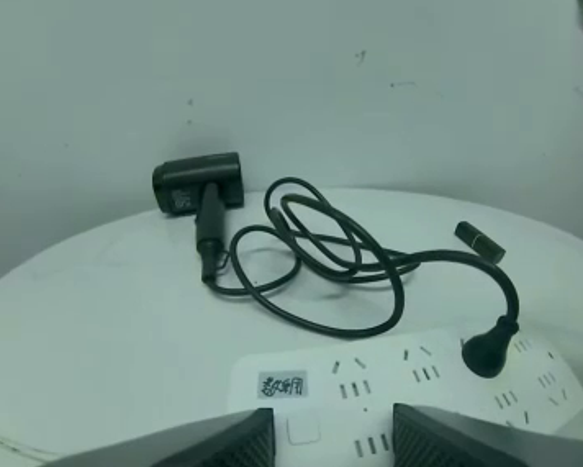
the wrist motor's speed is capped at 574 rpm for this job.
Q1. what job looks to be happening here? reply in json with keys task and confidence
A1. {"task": "possibly plugging the hair dryer into the power strip", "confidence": "low"}

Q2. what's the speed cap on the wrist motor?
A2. the wrist motor is capped at 574 rpm.

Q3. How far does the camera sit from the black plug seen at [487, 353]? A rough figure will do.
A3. 11 cm

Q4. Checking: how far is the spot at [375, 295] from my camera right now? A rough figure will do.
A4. 21 cm

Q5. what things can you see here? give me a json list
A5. ["hair dryer", "power cord with plug", "small dark cylinder", "white power strip", "white table", "gripper fingers"]

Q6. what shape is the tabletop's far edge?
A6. curved, like part of a circle

